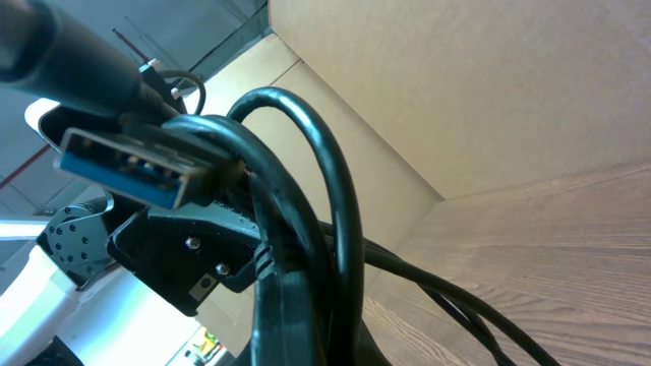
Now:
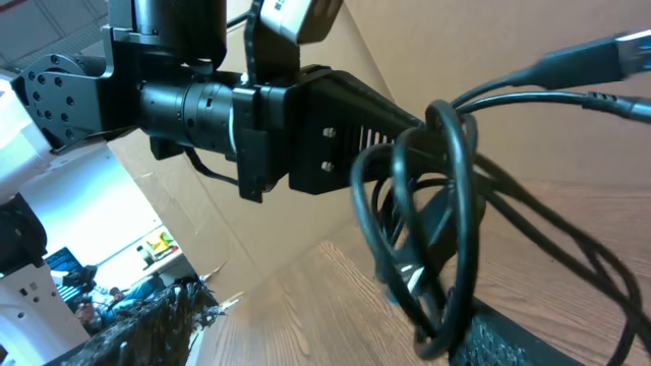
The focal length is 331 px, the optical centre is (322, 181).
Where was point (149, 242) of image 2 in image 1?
[195, 344]
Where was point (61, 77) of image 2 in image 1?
[74, 223]
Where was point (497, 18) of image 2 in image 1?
[449, 50]
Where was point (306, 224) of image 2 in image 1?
hidden
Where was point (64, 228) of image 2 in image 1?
[111, 352]
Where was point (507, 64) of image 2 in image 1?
[473, 84]
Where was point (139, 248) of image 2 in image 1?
[187, 353]
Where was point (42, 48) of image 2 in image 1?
[66, 187]
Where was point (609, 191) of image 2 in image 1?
[618, 171]
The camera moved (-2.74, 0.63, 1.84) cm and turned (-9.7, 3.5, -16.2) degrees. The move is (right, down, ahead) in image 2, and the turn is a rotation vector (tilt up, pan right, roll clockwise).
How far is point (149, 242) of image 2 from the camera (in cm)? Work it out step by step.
Same point in image 1: (195, 344)
Lens distortion: small
With the camera's turn undone = (195, 344) rotated by (9.7, -3.5, 16.2) degrees = (147, 241)
Parallax in x = 147 - 149 = -2 px, too small to triangulate
Depth by eye ≈ 351.9 cm
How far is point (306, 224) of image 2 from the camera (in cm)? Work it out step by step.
Same point in image 1: hidden, so can't triangulate
Depth by eye ≈ 101.5 cm
